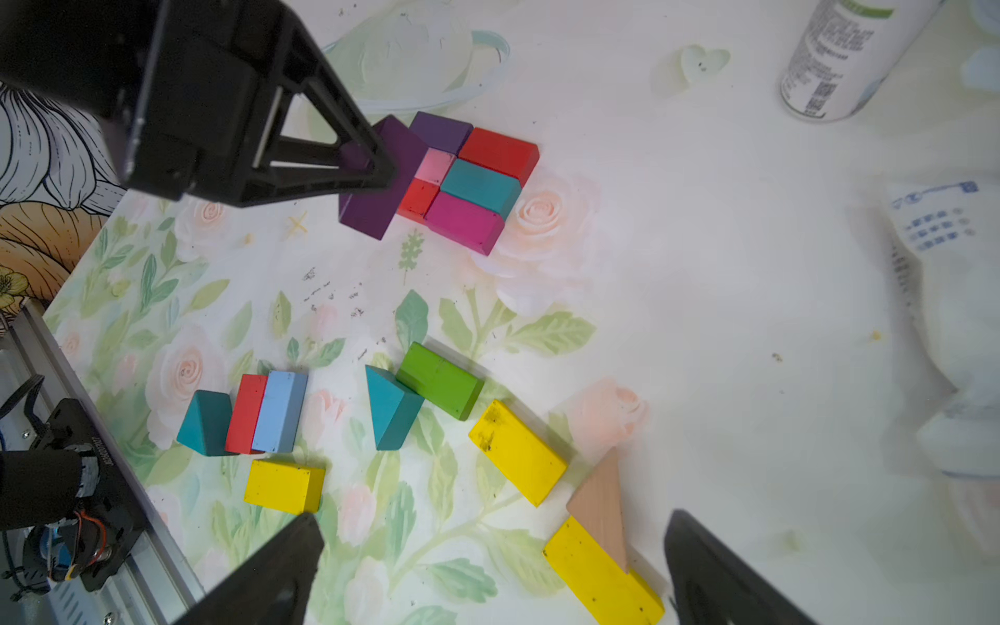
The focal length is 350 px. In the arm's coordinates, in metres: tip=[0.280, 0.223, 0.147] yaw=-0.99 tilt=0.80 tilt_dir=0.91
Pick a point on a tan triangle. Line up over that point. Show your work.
Tan triangle: at (595, 502)
Where the gripper would land: (557, 477)
Error right in the picture: about 0.021 m
Error up in the picture: about -0.009 m
Picture right, in the arm's axes = (cos(yaw), sin(yaw)) = (cos(-0.99), sin(-0.99)) = (0.549, -0.836)
Picture up, in the arm's axes = (-sin(yaw), cos(yaw)) = (0.836, 0.549)
Move = error right * picture right + error up * picture up = 0.021 * (0.549, -0.836) + (-0.009) * (0.836, 0.549) = (0.004, -0.022) m
Target = tip + move = (0.280, 0.223) + (0.004, -0.022) = (0.284, 0.201) m
Length of the move = sqrt(0.004^2 + (-0.022)^2) = 0.022 m
Lined up to begin with (within 0.02 m)? 0.022 >= 0.02, so no
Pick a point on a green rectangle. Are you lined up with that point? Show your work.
Green rectangle: at (439, 380)
Where the gripper would land: (557, 477)
Error right in the picture: about -0.079 m
Error up in the picture: about 0.056 m
Picture right, in the arm's axes = (cos(yaw), sin(yaw)) = (cos(-0.99), sin(-0.99)) = (0.549, -0.836)
Picture up, in the arm's axes = (-sin(yaw), cos(yaw)) = (0.836, 0.549)
Move = error right * picture right + error up * picture up = -0.079 * (0.549, -0.836) + 0.056 * (0.836, 0.549) = (0.003, 0.097) m
Target = tip + move = (0.280, 0.223) + (0.003, 0.097) = (0.283, 0.320) m
Length of the move = sqrt(0.003^2 + 0.097^2) = 0.097 m
Lined up (within 0.02 m)? 0.097 >= 0.02, so no
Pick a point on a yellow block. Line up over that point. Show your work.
Yellow block: at (283, 487)
Where the gripper would land: (557, 477)
Error right in the picture: about -0.205 m
Error up in the picture: about -0.015 m
Picture right, in the arm's axes = (cos(yaw), sin(yaw)) = (cos(-0.99), sin(-0.99)) = (0.549, -0.836)
Picture up, in the arm's axes = (-sin(yaw), cos(yaw)) = (0.836, 0.549)
Move = error right * picture right + error up * picture up = -0.205 * (0.549, -0.836) + (-0.015) * (0.836, 0.549) = (-0.125, 0.163) m
Target = tip + move = (0.280, 0.223) + (-0.125, 0.163) = (0.155, 0.386) m
Length of the move = sqrt((-0.125)^2 + 0.163^2) = 0.205 m
Lined up to begin with (within 0.02 m)? 0.205 >= 0.02, so no
